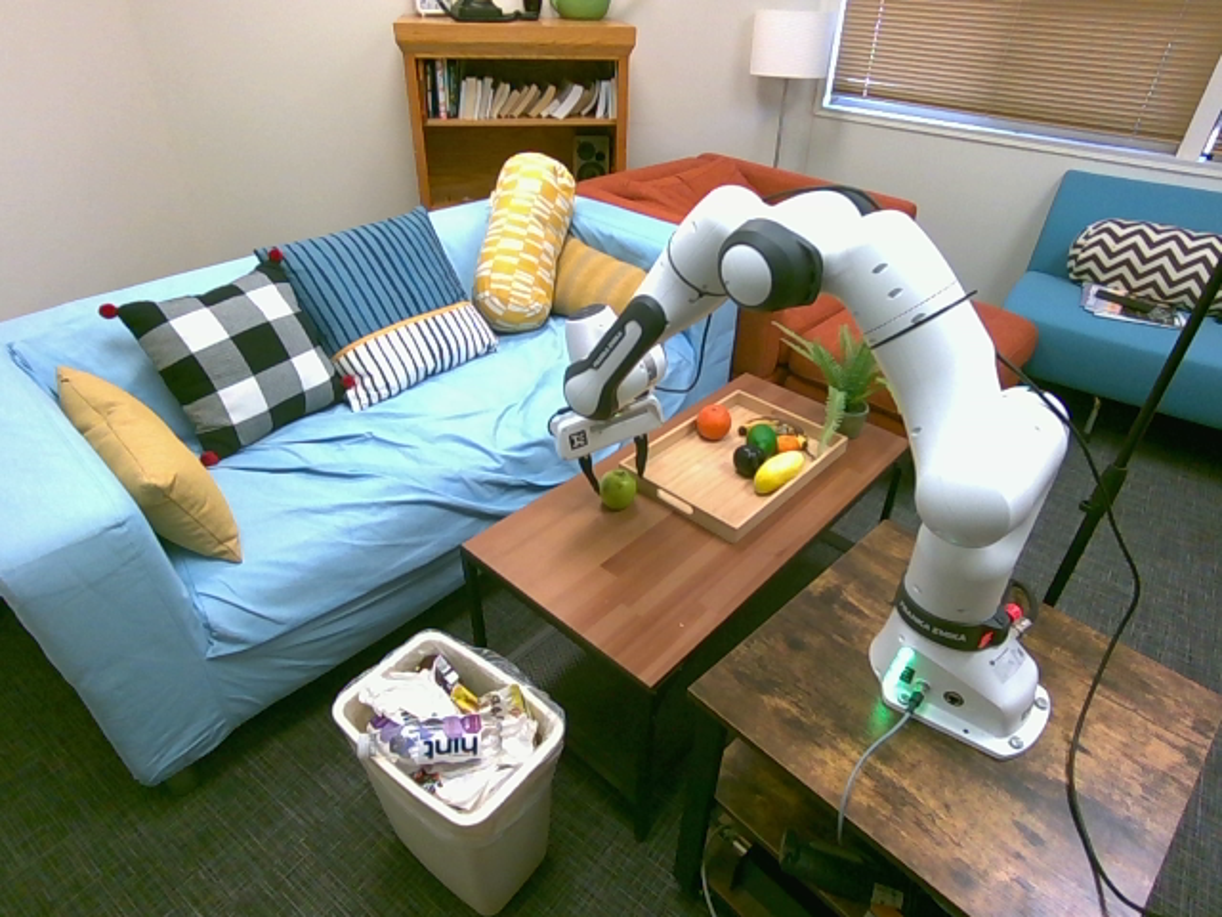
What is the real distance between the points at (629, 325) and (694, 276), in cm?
11.7
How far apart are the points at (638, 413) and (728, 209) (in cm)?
49.8
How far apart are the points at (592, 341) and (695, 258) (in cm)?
30.4
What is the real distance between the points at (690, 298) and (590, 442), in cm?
40.9
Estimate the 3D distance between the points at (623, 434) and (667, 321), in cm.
36.9
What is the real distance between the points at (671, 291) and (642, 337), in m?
0.073
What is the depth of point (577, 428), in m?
1.309
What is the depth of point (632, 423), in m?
1.344
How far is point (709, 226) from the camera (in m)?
0.918
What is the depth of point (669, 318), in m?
1.008
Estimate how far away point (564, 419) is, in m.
1.307
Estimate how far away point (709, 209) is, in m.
0.917
